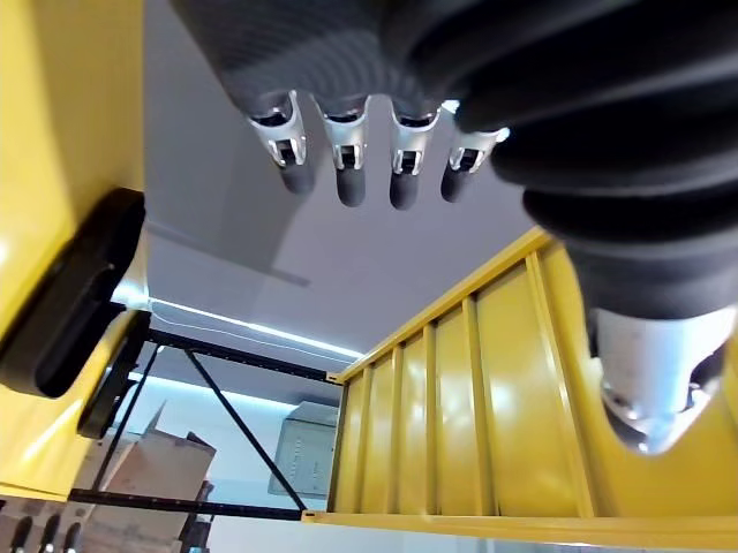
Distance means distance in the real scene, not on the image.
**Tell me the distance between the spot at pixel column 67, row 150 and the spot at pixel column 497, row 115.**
432 mm

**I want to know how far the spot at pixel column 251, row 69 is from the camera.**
80 mm

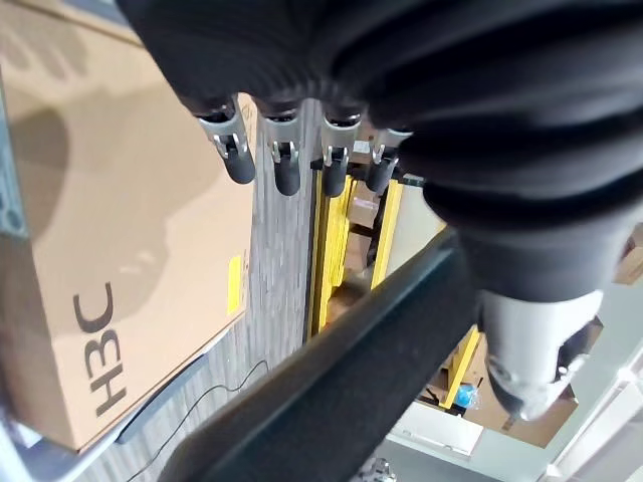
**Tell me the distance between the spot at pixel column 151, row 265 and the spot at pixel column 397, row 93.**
364 mm

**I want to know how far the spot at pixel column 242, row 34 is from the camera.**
63 mm

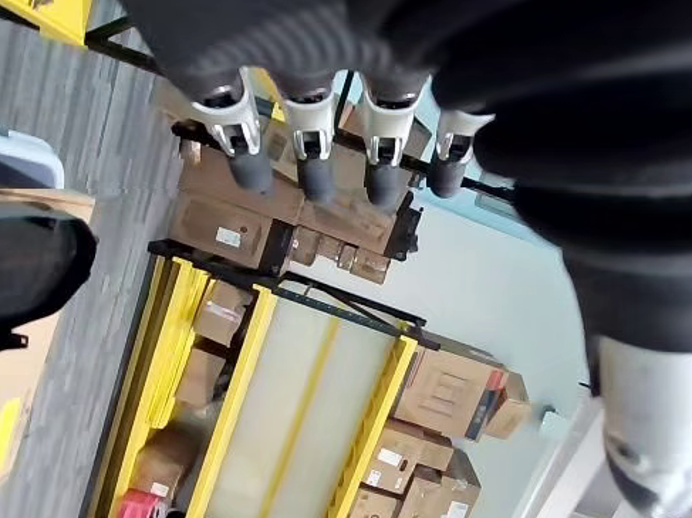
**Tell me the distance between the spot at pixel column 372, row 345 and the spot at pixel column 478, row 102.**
2407 mm

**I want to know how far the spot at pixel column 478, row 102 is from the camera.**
74 mm

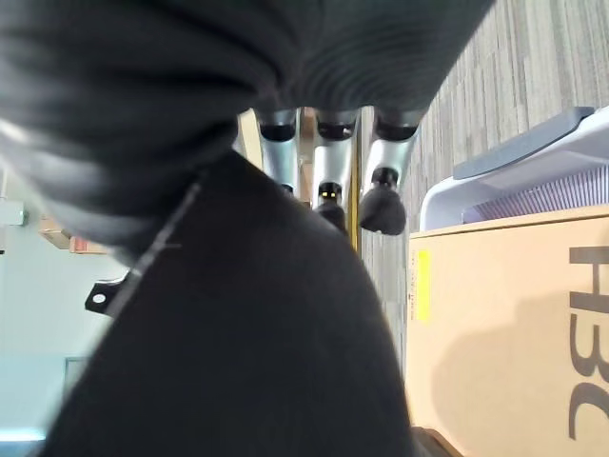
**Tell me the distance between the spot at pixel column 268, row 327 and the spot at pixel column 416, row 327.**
507 mm

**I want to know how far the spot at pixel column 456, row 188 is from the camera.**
444 mm

